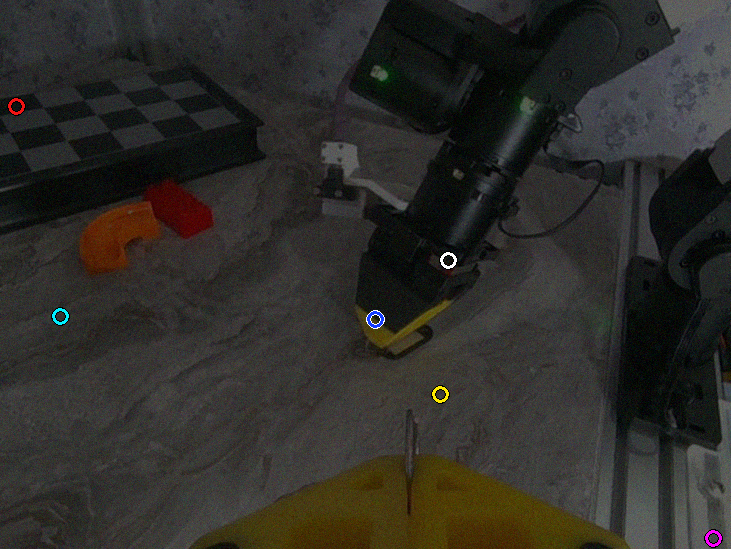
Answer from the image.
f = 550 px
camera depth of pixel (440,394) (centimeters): 38.6
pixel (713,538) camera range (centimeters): 31.5
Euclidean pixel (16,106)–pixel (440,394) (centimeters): 51.8
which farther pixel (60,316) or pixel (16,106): pixel (16,106)
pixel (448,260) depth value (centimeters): 33.3
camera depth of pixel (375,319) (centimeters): 37.4
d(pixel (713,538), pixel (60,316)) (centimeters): 47.2
